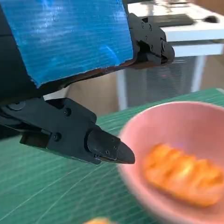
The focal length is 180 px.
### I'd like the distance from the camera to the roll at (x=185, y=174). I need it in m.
0.23m

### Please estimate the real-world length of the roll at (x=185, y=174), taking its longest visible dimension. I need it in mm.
105mm

